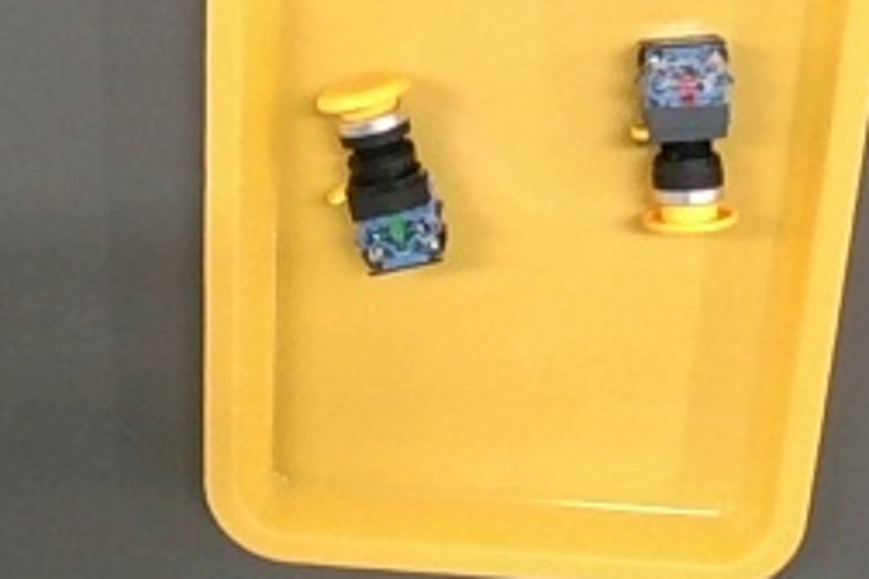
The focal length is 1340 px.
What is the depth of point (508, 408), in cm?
60.1
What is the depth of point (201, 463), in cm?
61.5
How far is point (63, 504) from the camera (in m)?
0.624
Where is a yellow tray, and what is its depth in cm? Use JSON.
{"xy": [536, 429], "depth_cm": 60.4}
